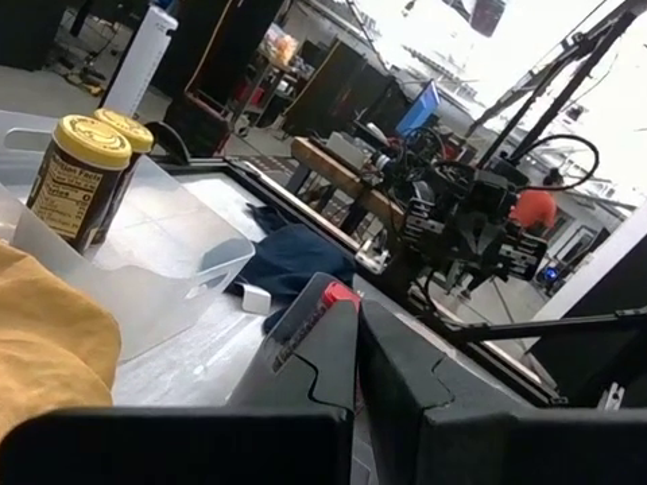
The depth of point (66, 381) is 21.5 centimeters.
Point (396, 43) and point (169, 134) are 441.5 centimeters apart.
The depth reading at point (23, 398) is 19.4 centimeters.
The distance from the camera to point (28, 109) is 268.2 centimeters.
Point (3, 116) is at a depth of 31.9 centimeters.
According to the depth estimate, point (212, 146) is 386.4 centimeters from the camera.
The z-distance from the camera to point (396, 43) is 451.7 centimeters.
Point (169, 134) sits 65.3 centimeters from the camera.
